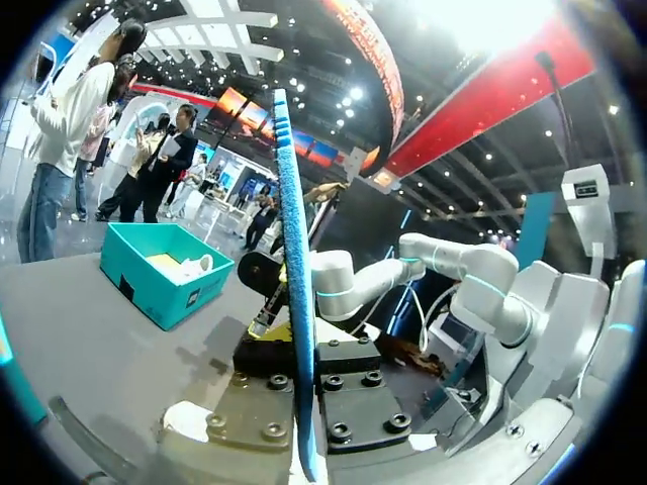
Prompt: Okay, the spot at pixel (x=166, y=346) versus the spot at pixel (x=271, y=364): which one's closer to the camera?
(A) the spot at pixel (x=271, y=364)
(B) the spot at pixel (x=166, y=346)
Response: A

Prompt: dist the spot at pixel (x=446, y=111) to the spot at pixel (x=488, y=214)?
(A) 18.39 m
(B) 2.26 m
(C) 9.14 m
(D) 4.54 m
Response: D

Prompt: Which is nearer to us in this shot, the spot at pixel (x=212, y=113) or the spot at pixel (x=446, y=111)?
(A) the spot at pixel (x=446, y=111)
(B) the spot at pixel (x=212, y=113)
Response: A

